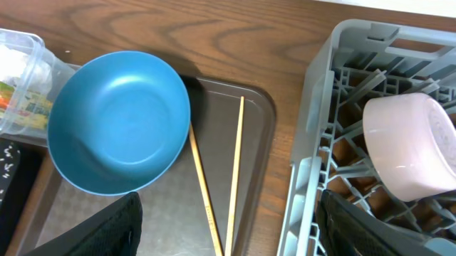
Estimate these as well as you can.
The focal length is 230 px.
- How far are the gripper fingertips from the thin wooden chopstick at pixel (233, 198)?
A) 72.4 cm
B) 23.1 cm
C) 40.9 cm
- B
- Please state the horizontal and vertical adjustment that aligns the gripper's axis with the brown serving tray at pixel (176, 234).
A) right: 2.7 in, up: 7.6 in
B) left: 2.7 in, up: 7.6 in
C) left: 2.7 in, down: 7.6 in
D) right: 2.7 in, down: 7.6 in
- C
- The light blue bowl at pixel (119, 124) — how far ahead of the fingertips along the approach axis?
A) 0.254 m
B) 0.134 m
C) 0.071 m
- A
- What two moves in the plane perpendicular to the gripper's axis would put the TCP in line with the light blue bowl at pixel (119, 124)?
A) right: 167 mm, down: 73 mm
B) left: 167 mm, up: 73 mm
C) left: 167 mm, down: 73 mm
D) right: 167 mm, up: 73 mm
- C
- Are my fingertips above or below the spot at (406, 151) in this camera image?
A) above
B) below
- B
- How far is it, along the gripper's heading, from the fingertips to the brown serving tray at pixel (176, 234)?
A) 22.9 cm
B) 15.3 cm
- B
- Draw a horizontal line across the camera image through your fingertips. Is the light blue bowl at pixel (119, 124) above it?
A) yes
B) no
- A
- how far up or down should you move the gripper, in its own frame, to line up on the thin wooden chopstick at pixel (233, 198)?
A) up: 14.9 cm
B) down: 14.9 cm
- B
